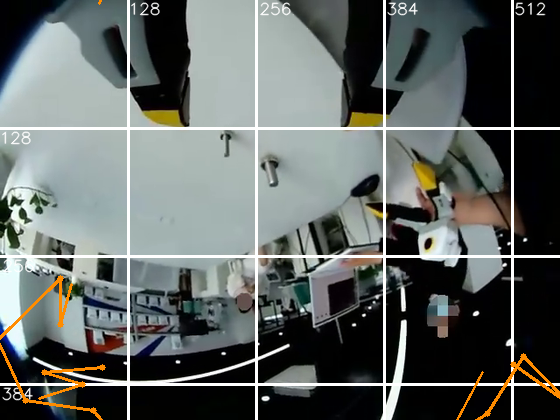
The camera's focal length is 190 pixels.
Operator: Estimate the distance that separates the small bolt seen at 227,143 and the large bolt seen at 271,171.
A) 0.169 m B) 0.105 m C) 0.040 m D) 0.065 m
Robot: B
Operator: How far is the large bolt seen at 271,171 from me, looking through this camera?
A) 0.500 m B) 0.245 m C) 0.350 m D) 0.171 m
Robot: C
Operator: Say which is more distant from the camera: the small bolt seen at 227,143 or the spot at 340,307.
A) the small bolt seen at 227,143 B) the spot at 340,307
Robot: B
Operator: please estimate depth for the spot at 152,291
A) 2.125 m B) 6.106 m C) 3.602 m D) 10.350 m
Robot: C
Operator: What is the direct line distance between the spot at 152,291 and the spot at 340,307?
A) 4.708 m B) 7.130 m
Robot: A
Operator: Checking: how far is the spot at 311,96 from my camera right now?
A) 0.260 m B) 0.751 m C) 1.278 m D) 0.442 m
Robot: A
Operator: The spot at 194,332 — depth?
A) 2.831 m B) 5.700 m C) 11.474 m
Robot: A
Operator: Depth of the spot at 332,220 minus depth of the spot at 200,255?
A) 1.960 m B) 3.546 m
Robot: A
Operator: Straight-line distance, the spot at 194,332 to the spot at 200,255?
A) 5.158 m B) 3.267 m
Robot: B
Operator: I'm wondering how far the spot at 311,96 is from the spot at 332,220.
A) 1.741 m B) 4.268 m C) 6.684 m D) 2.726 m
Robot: D
